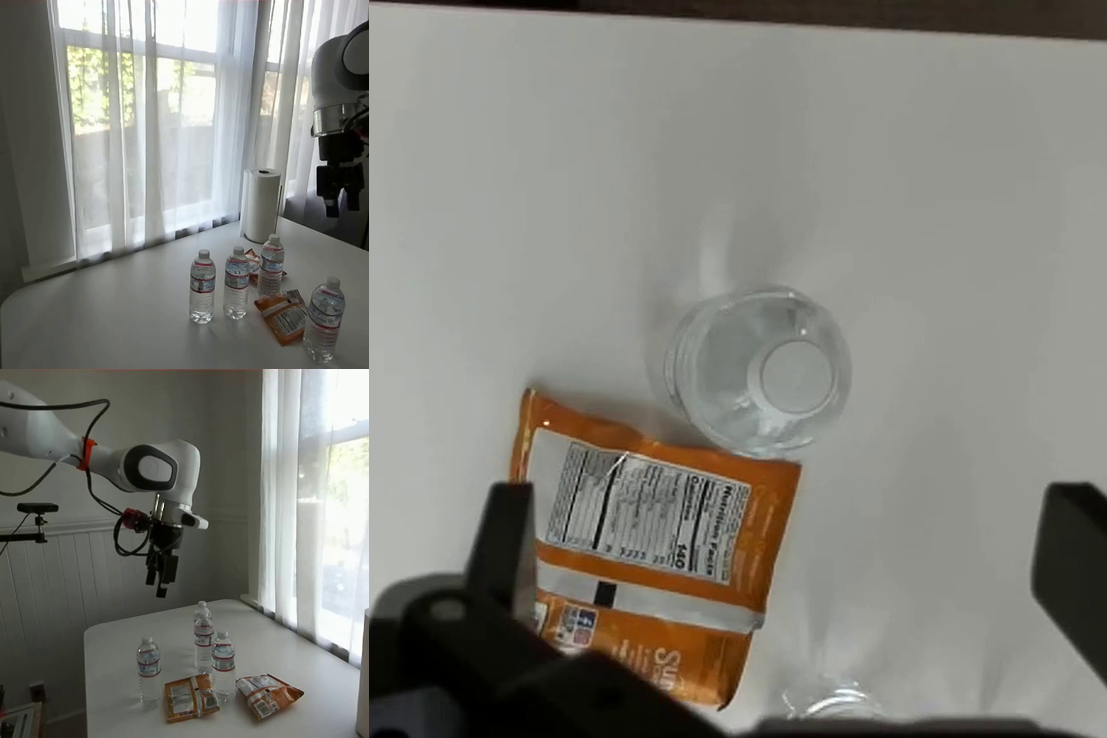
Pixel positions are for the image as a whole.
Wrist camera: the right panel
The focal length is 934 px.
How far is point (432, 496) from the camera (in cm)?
48.6
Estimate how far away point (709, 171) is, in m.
0.48
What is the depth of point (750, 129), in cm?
48.2
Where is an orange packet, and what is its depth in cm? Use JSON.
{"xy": [674, 520], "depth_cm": 47.2}
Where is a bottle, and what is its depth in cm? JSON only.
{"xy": [794, 378], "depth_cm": 30.3}
